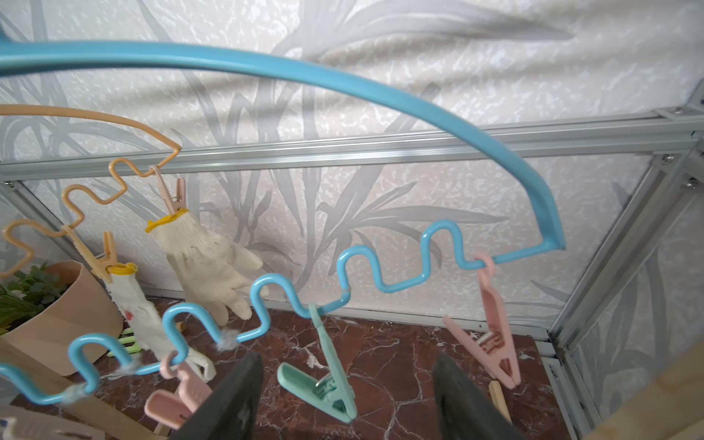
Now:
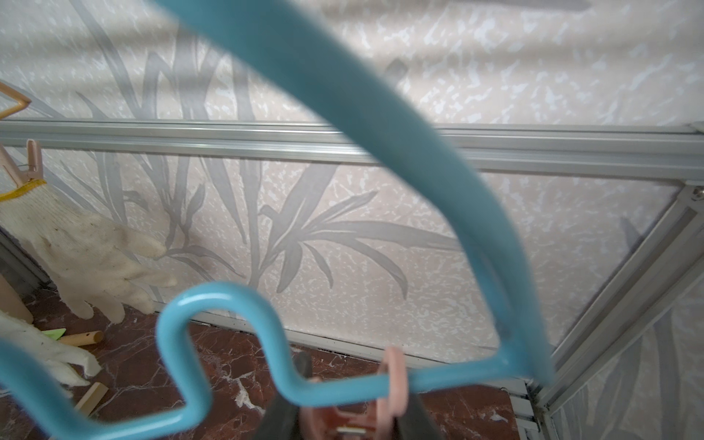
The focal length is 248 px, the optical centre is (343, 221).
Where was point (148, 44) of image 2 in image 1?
[235, 88]
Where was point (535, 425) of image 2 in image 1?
[557, 361]
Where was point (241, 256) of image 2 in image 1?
[298, 247]
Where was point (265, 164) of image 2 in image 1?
[324, 169]
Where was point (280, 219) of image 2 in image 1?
[334, 212]
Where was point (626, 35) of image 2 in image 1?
[601, 53]
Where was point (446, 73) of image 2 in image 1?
[470, 89]
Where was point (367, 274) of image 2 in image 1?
[407, 251]
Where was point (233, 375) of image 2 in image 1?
[301, 345]
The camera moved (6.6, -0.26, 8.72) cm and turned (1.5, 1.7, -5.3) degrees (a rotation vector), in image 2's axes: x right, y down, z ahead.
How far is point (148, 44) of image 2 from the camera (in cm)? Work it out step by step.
Same point in image 1: (235, 88)
Lens distortion: small, but non-square pixels can throw off triangulation
Depth by eye: about 27.7 cm
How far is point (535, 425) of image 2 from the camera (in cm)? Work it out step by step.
Same point in image 1: (557, 361)
Lens distortion: small, but non-square pixels can throw off triangulation
Depth by eye: about 39.0 cm
